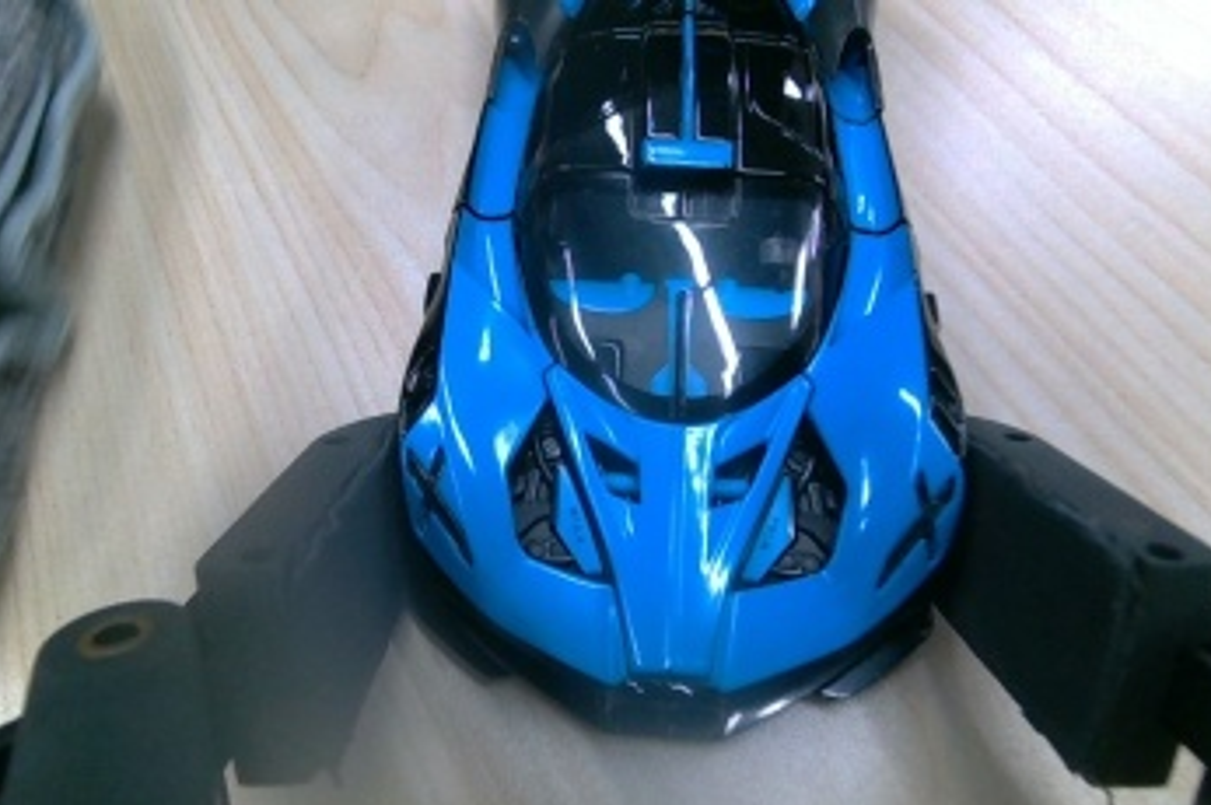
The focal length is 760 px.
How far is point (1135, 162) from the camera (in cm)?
14.3
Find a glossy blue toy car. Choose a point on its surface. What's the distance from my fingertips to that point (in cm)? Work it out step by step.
Where the fingertips would meet: at (656, 478), depth ≈ 11.2 cm
Glossy blue toy car: at (684, 414), depth ≈ 7.6 cm
Ahead = object depth − fingertip depth = 7.6 − 11.2 = -3.6 cm
Right of the fingertips ≈ 0.0 cm
Down from the fingertips ≈ -0.9 cm
Total distance = √(ahead² + right² + down²) = √((-3.6)² + 0.0² + (-0.9)²) = 3.7 cm
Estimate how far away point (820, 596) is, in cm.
7.2
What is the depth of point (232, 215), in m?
0.14
